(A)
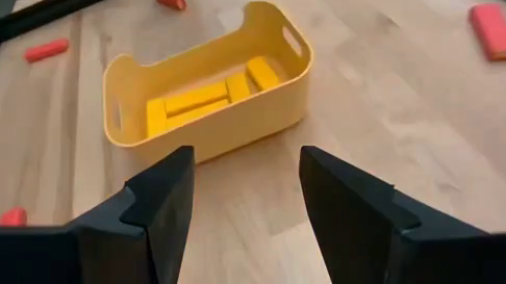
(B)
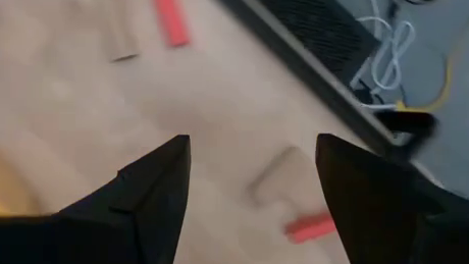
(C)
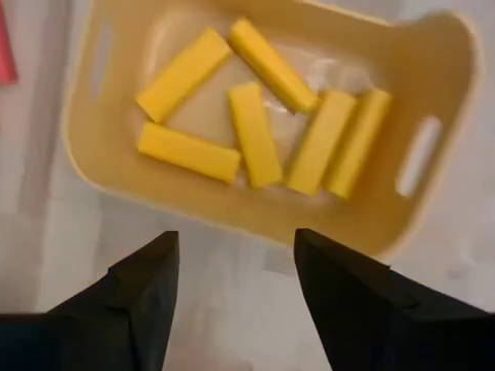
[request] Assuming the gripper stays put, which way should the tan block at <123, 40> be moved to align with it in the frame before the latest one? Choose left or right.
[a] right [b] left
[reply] a
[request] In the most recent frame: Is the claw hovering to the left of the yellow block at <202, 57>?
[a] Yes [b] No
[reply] b
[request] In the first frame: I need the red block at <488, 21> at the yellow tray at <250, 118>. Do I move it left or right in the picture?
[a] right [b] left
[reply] b
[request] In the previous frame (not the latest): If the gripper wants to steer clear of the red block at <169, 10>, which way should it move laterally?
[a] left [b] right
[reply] b
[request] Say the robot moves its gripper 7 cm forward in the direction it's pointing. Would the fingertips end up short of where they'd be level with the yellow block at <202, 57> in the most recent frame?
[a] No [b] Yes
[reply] b
